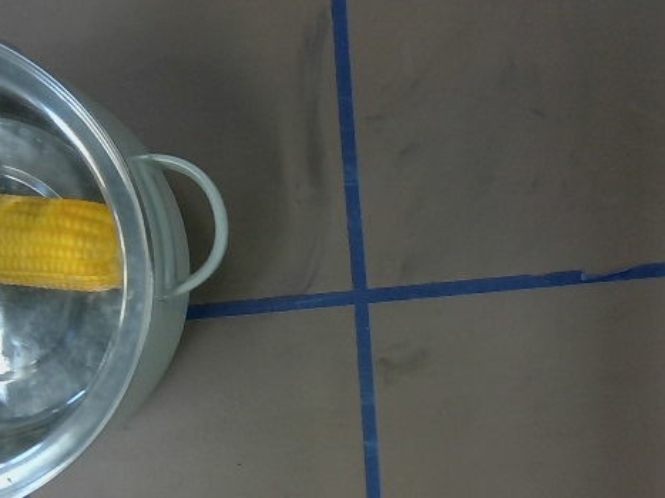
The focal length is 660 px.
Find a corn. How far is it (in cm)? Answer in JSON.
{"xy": [50, 244], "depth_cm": 34.6}
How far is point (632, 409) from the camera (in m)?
0.458
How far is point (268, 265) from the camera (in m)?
0.444
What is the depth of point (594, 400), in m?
0.457
